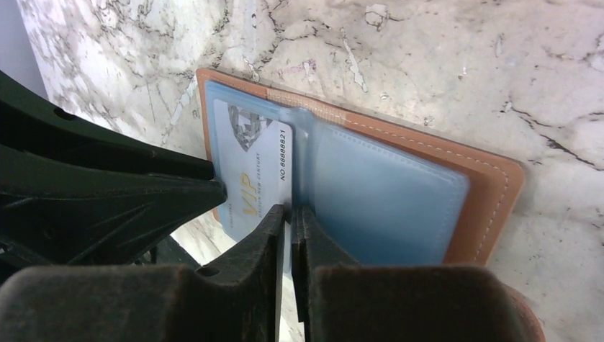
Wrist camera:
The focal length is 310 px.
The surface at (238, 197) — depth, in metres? About 0.179 metres
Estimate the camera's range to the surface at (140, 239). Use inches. About 6.6 inches
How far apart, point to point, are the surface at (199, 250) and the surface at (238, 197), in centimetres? About 11.8 centimetres
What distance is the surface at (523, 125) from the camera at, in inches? About 3.2 inches
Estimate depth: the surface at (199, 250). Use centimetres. About 27.0 centimetres
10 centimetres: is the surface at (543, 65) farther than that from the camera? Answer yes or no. No
